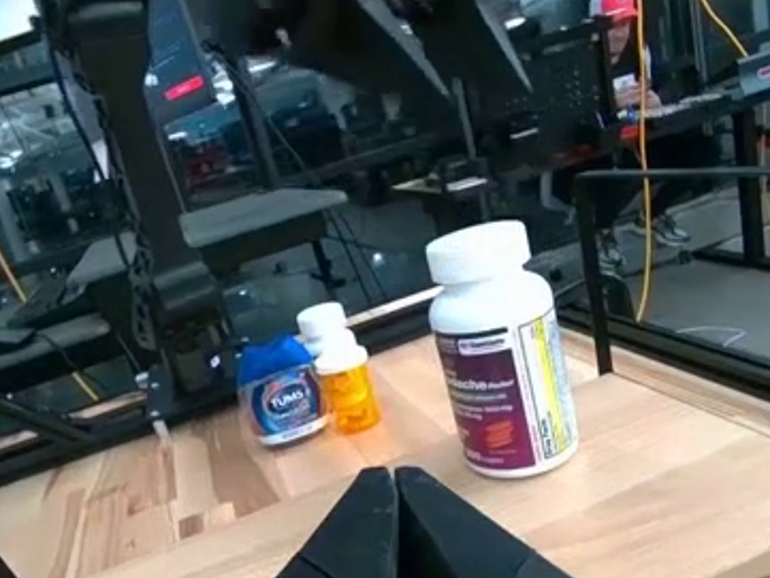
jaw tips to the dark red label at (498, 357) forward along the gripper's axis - 8.8 inches
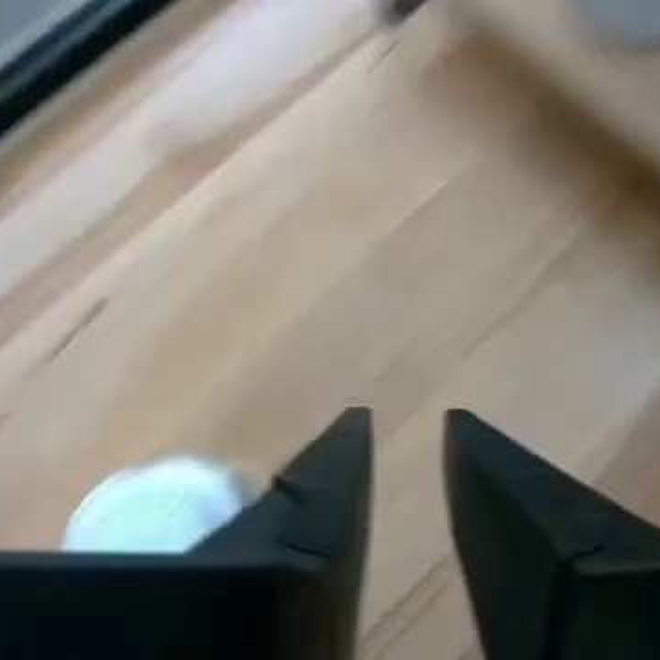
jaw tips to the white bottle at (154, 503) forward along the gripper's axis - 1.9 inches
